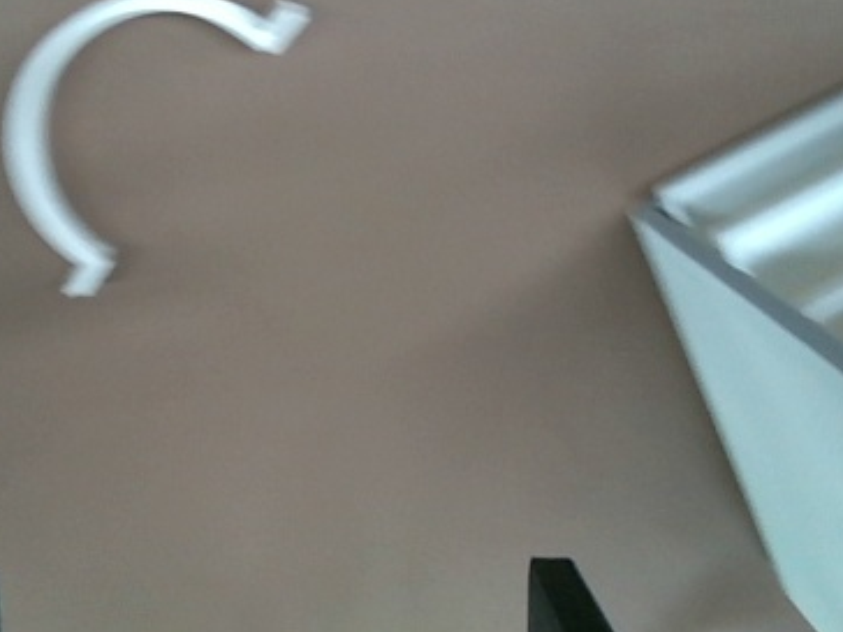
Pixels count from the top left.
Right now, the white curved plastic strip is 13.8in from the gripper tips.
